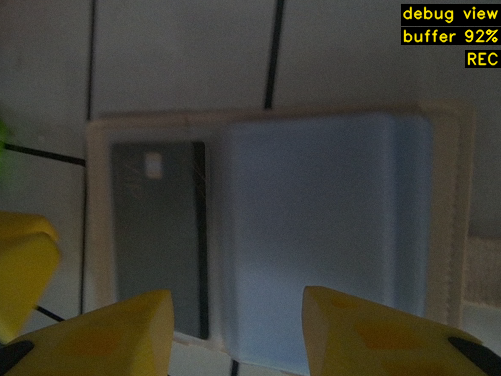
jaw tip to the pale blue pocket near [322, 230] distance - 4.3 cm
